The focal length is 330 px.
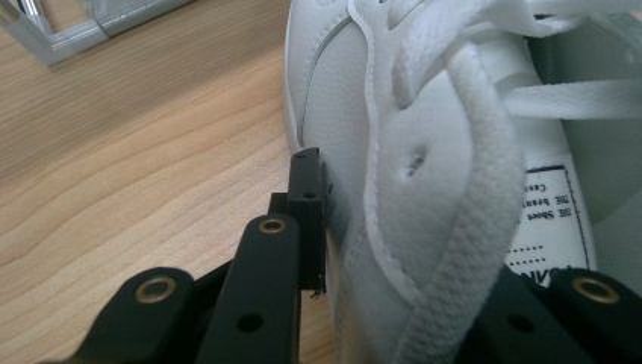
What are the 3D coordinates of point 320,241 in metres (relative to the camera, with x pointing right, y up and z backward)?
(0.000, -0.016, -0.087)

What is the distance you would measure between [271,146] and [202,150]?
0.033 meters

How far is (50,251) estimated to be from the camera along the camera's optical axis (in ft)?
0.469

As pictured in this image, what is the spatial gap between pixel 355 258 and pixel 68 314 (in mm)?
133

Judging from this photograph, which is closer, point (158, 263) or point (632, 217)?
point (632, 217)

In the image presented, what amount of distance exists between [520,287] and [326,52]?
0.257 feet

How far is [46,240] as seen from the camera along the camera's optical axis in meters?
0.145

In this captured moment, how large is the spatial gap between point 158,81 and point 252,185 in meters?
0.078

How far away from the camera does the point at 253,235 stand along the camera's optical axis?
7.4 cm

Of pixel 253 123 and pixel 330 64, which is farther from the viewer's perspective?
pixel 253 123

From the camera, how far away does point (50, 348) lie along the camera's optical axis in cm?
13.1

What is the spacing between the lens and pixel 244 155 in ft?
0.513

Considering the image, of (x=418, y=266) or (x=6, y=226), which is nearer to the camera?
(x=418, y=266)

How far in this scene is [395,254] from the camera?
0.062 m

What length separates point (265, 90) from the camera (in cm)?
16.8

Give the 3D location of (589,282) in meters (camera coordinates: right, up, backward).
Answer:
(0.051, -0.019, -0.062)

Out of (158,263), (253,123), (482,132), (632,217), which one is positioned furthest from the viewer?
(253,123)

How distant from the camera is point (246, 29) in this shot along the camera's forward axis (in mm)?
180

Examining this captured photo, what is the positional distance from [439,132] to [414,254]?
2.2cm

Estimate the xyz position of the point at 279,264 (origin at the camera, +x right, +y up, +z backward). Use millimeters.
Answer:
(-8, -16, -65)

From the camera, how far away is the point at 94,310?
0.135 metres

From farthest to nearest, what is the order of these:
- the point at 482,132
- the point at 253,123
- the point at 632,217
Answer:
the point at 253,123 > the point at 632,217 > the point at 482,132

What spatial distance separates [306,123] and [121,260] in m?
0.101
